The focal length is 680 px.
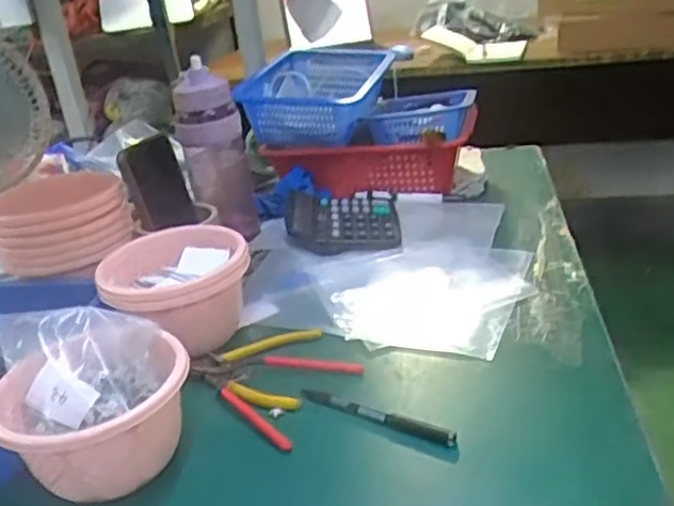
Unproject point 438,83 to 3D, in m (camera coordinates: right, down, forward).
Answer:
(0.323, -0.537, 2.171)

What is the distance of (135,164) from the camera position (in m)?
0.766

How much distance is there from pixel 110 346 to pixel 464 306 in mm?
361

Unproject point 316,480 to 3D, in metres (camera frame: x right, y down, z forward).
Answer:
(-0.016, 0.179, 0.536)

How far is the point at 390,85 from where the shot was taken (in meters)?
2.289

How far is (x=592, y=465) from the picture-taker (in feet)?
1.713

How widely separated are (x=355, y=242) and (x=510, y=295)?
21.2cm

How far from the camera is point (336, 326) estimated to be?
71.5cm

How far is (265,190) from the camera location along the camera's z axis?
1118mm

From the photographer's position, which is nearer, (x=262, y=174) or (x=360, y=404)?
(x=360, y=404)

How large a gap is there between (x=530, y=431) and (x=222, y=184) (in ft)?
1.698

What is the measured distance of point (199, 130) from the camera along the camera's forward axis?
0.860 metres

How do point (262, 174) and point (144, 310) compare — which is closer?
point (144, 310)

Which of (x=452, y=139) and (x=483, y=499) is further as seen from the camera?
(x=452, y=139)

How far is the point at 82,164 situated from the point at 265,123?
304 mm

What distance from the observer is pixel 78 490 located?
20.27 inches

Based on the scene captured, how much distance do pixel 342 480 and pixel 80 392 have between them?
0.721 feet

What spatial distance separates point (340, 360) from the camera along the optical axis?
64.9cm

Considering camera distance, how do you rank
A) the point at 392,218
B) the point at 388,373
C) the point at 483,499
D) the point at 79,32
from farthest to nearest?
1. the point at 79,32
2. the point at 392,218
3. the point at 388,373
4. the point at 483,499

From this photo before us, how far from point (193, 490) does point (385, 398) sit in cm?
17.7

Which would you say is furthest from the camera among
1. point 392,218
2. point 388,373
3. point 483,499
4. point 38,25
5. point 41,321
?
point 38,25

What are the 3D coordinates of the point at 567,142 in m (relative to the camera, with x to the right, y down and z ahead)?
(0.855, -0.409, 2.531)

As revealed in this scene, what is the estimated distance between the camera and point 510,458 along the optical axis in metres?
0.535
